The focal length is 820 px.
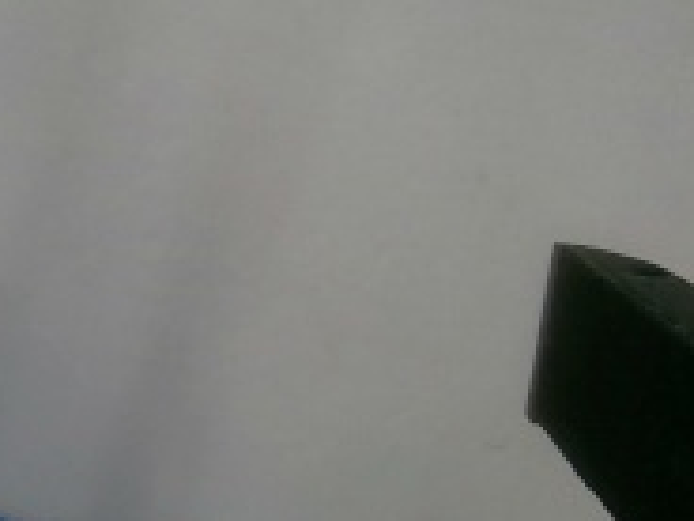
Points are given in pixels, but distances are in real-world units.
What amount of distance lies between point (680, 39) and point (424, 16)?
0.075 meters

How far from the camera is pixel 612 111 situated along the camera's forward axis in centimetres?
26.2

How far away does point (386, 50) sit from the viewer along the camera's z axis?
0.820 feet

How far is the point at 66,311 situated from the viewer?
24.0cm

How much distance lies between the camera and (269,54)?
0.244 m

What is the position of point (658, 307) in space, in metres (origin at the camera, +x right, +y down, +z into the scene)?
(0.031, 0.005, 0.092)

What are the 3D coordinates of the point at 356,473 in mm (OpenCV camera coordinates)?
(2, 65, 257)

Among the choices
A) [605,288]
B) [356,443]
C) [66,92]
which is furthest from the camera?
[356,443]

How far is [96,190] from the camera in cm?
23.9

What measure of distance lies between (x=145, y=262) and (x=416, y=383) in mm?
90

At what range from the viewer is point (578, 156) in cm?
26.1

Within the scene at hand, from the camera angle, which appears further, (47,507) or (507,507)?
(507,507)

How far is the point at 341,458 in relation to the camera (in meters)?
0.256

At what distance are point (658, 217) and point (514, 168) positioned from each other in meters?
0.045

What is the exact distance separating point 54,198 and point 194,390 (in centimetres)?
7.3

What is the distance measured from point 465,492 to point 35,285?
0.480 feet

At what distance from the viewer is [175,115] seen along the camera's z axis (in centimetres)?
24.1

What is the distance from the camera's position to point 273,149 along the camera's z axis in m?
0.246

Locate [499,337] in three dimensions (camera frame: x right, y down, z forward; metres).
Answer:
(0.044, 0.023, 0.261)

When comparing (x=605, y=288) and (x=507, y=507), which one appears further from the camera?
(x=507, y=507)

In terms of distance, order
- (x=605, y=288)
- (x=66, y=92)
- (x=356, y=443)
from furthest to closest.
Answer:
1. (x=356, y=443)
2. (x=66, y=92)
3. (x=605, y=288)

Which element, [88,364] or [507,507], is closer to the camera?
[88,364]
